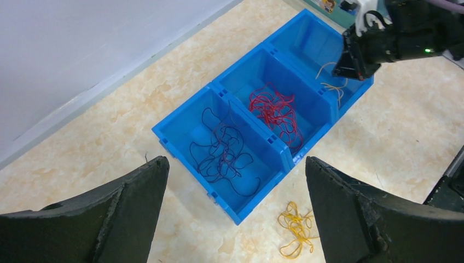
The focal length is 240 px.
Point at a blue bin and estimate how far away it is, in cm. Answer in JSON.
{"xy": [251, 149], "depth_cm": 53.9}
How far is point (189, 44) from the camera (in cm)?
65.6
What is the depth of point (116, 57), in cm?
57.7
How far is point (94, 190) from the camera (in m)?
0.090
